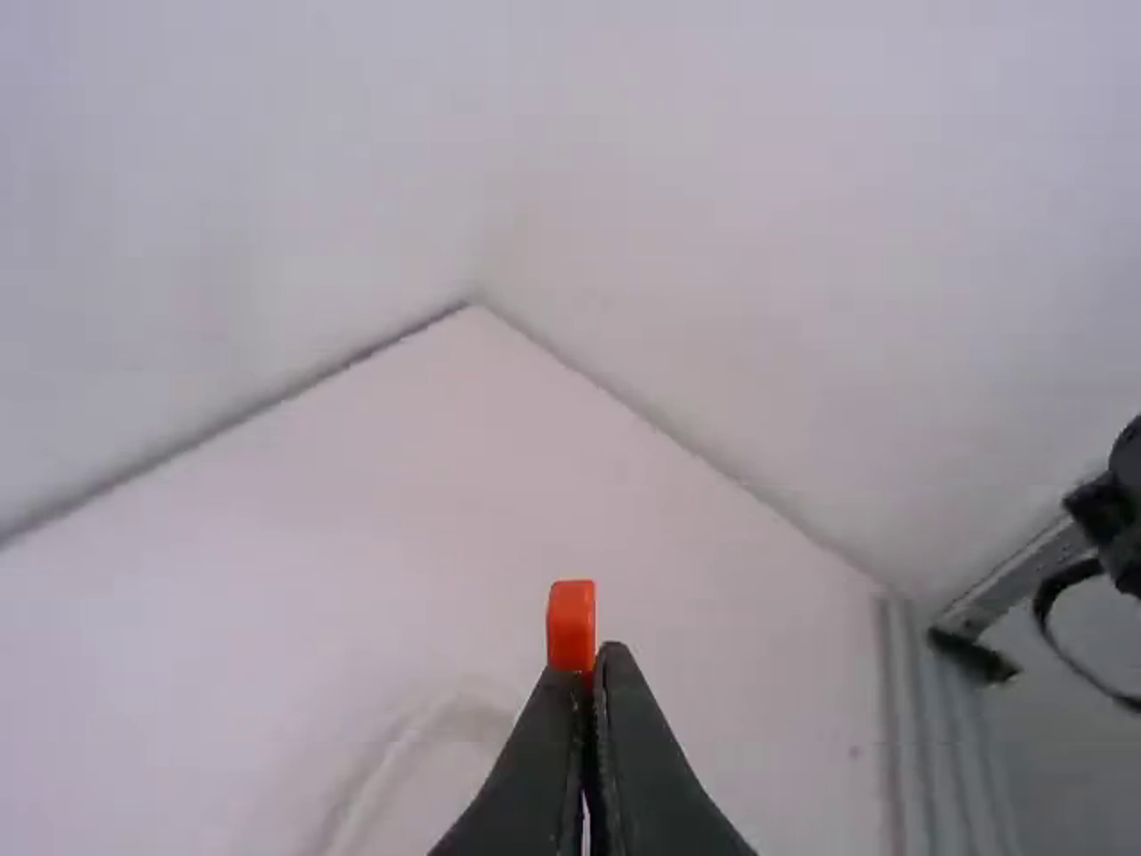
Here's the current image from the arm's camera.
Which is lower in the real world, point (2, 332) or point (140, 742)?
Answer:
point (140, 742)
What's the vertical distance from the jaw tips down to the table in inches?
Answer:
14
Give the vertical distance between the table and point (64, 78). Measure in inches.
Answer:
11
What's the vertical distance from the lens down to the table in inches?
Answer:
17
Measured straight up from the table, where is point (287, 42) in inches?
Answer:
12
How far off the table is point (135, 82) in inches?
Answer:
11
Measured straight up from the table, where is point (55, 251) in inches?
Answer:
8
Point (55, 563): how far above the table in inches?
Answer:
0
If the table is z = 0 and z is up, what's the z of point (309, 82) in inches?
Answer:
11
